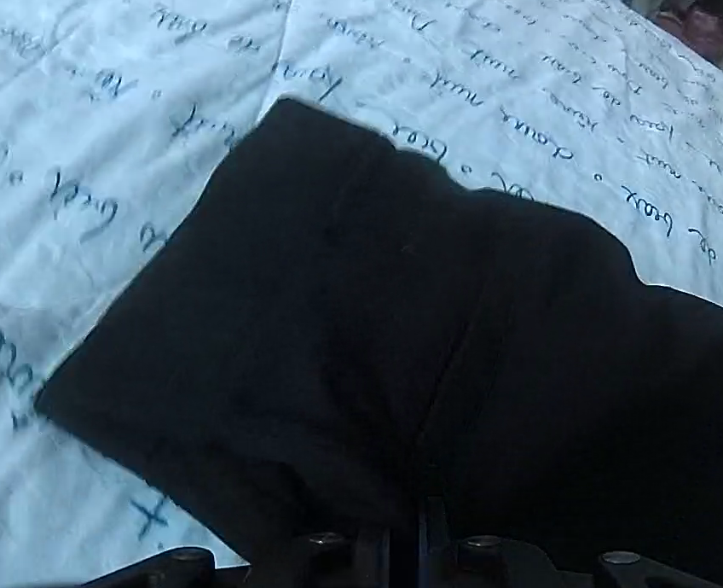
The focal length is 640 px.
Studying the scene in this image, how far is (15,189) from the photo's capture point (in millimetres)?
202

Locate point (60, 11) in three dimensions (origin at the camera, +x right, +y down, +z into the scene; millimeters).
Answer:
(-158, -151, 281)

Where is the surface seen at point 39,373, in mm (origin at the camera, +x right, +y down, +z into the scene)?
(-93, 20, 164)

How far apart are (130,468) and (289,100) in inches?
6.99

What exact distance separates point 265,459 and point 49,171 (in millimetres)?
138

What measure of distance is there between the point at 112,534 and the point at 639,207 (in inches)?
12.59

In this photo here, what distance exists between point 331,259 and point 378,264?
0.016m

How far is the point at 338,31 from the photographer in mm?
350

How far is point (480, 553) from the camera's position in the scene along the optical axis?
0.096 meters

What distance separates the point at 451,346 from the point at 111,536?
115mm

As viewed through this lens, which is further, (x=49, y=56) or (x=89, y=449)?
(x=49, y=56)

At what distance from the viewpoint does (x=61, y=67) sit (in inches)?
9.95

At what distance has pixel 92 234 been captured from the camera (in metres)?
0.202

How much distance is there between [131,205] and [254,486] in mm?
115

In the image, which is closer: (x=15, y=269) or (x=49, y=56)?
(x=15, y=269)

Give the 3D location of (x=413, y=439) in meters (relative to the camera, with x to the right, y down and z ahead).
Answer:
(0.014, 0.040, 0.173)

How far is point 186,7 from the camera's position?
1.039 ft

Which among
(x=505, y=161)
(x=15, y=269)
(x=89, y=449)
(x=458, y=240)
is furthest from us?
(x=505, y=161)

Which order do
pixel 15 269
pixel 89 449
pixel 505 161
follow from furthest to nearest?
pixel 505 161 → pixel 15 269 → pixel 89 449

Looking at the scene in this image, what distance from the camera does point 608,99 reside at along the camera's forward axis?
16.99 inches

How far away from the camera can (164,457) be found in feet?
0.508

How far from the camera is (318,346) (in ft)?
0.606

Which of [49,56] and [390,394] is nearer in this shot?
[390,394]
